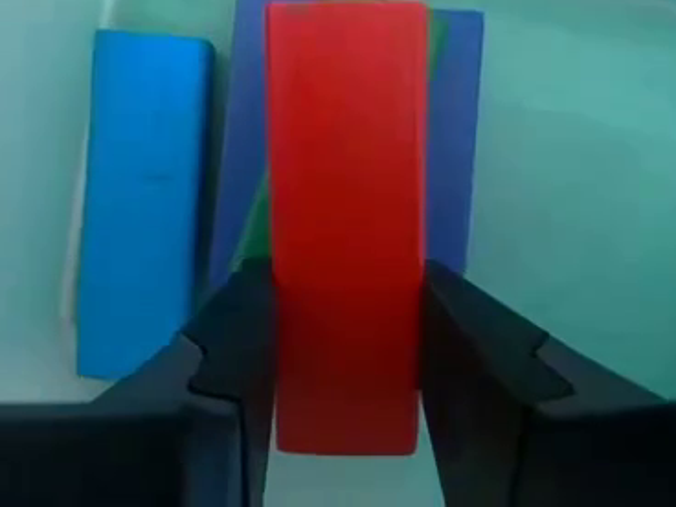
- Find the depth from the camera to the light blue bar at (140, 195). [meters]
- The distance from the camera to the light blue bar at (140, 195) is 0.126 meters.
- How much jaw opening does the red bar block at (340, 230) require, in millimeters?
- The breadth of the red bar block at (340, 230) is about 23 millimeters.
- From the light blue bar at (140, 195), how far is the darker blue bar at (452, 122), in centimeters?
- The darker blue bar at (452, 122) lies at a distance from the light blue bar at (140, 195) of about 6.7 centimeters.
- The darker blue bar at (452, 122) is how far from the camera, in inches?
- From where the picture was taken, the darker blue bar at (452, 122) is about 4.8 inches away.
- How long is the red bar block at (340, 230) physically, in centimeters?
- Taking its longest dimension, the red bar block at (340, 230) measures about 7.2 centimeters.
